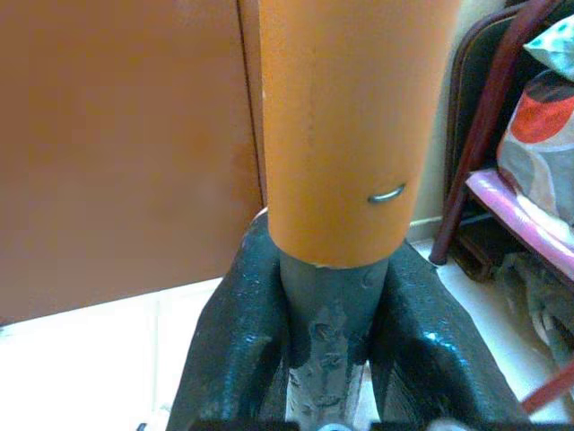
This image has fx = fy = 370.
depth from camera for the spot at pixel 558,86 -> 66.4 cm.
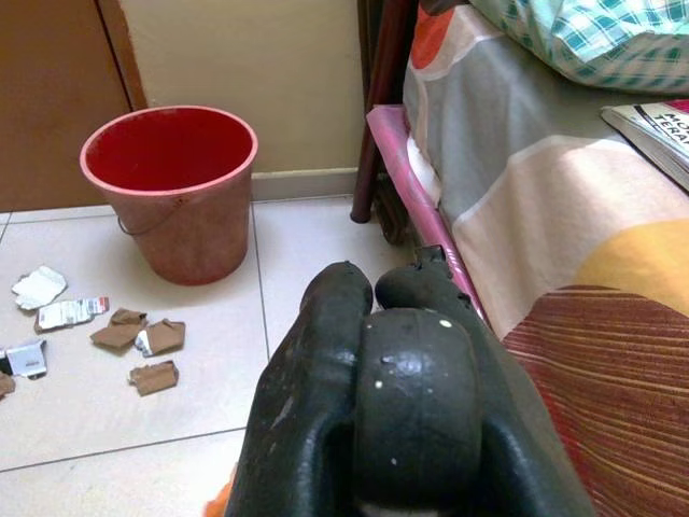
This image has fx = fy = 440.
depth from camera for the spot at pixel 615,157 -> 40.0 cm.
